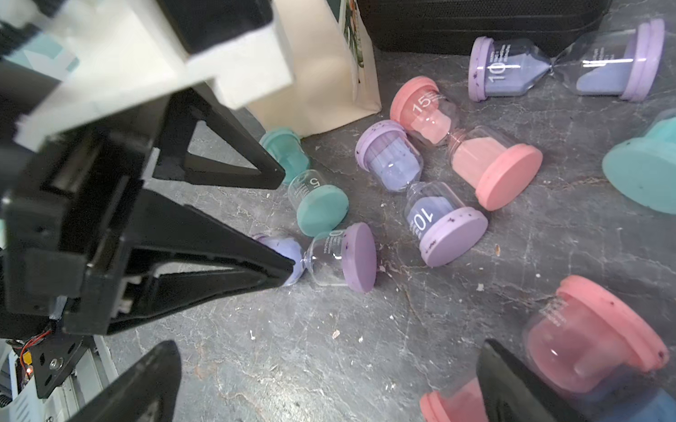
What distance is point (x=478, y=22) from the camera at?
23.4 cm
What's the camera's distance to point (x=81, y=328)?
11.8 cm
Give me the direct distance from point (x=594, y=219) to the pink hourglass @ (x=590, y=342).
7.6 cm
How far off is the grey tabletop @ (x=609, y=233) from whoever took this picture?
17.8 cm
